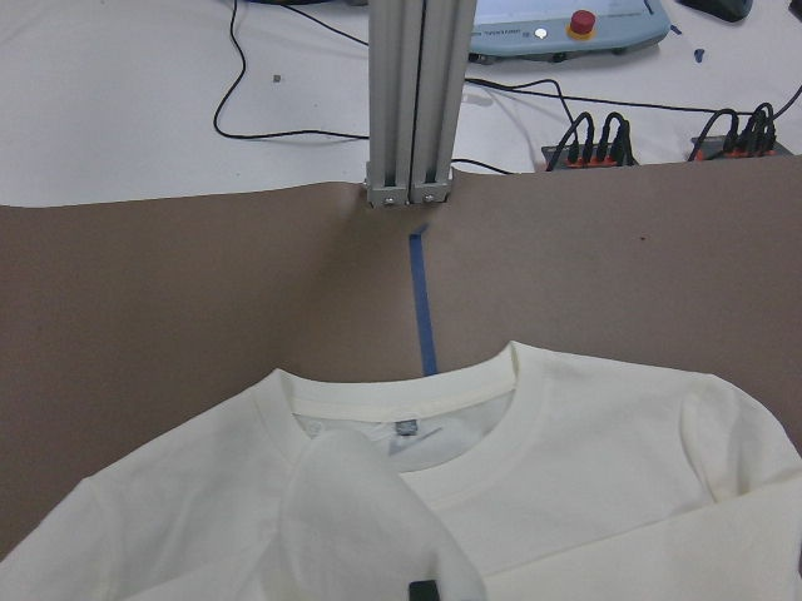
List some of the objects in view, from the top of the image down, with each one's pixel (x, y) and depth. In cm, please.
- black power strip: [712, 148], 63.2 cm
- black power strip: [563, 163], 61.0 cm
- blue tape strip: [415, 243], 46.5 cm

